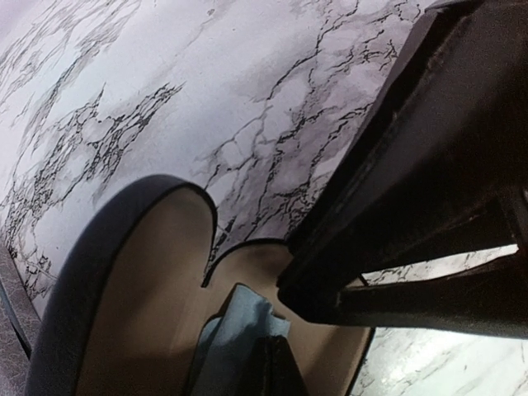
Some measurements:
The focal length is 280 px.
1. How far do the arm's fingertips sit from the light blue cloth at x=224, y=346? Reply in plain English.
The light blue cloth sits 1.9 centimeters from the gripper's fingertips.
